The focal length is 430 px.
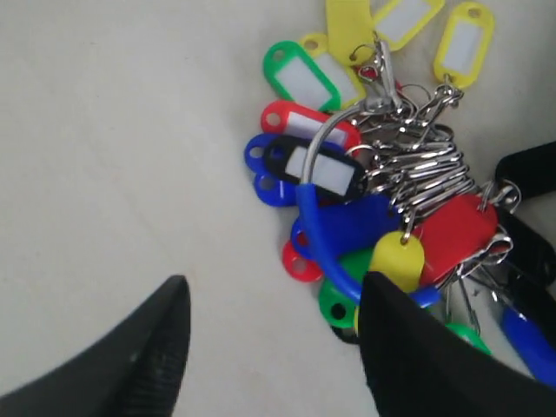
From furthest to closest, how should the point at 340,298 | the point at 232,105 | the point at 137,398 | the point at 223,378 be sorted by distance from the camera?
the point at 232,105, the point at 223,378, the point at 340,298, the point at 137,398

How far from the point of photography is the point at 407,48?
223 millimetres

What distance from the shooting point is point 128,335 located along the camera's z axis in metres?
0.081

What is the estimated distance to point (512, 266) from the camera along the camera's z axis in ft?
0.629

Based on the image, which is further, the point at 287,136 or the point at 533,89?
the point at 533,89

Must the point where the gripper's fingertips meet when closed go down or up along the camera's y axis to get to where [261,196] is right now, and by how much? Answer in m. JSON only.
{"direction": "up", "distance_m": 0.029}

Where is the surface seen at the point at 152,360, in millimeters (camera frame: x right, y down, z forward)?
(-22, 30, 75)

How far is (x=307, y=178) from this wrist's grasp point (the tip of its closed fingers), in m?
0.067

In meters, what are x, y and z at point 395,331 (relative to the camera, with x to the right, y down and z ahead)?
(0.024, 0.028, 0.087)

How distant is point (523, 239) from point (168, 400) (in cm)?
17.7

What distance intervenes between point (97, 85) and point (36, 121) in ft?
0.106

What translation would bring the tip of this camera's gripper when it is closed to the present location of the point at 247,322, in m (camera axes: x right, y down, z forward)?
(-0.013, 0.026, 0.069)

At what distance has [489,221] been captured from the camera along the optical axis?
0.183m

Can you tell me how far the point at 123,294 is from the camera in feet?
0.617

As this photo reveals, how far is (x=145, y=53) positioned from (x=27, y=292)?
0.123 metres

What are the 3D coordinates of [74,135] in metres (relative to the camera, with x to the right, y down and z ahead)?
(-0.095, -0.026, 0.202)

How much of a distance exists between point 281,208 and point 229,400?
0.281ft

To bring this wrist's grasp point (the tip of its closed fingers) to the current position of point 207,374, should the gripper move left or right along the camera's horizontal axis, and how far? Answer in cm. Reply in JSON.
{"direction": "left", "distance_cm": 2.9}

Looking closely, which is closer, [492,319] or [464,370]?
[464,370]

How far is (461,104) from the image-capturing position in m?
0.218

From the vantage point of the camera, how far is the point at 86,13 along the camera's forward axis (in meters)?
0.217

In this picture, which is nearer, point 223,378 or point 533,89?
point 223,378

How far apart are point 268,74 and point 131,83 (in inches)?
2.65

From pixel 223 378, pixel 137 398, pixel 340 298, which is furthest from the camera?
pixel 223 378

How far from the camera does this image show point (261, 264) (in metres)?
0.195

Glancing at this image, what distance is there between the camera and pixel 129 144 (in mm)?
203

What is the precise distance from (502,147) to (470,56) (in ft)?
0.161
